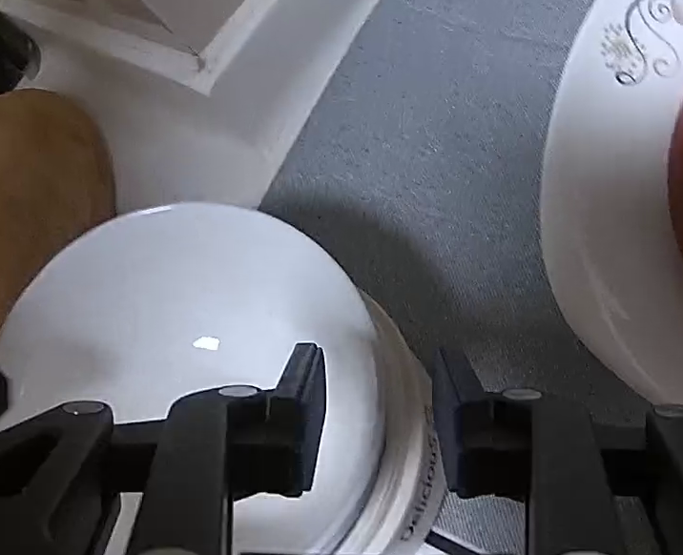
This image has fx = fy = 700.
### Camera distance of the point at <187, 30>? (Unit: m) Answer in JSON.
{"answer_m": 0.30}

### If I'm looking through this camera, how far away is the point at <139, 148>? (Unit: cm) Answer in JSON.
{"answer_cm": 39}

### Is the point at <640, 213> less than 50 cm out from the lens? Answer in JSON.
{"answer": true}

